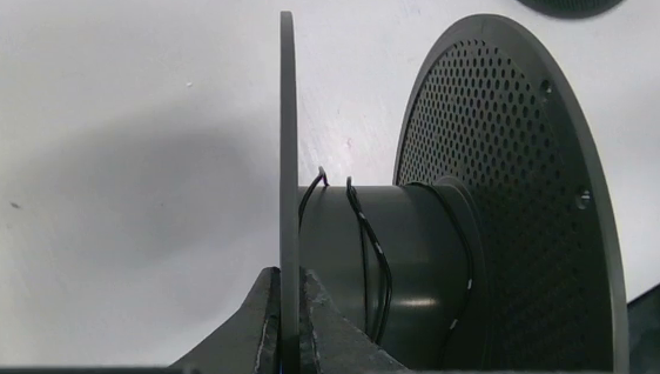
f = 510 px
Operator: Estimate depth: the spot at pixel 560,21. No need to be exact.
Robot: Looks like 18 in.
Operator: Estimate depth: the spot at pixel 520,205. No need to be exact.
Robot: Looks like 6 in.
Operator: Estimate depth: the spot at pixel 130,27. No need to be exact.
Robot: Looks like 13 in.
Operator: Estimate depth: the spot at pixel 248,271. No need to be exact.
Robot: Looks like 14 in.
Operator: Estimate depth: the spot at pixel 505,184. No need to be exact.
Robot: Looks like 6 in.
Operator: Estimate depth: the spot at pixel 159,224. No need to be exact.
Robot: Looks like 13 in.
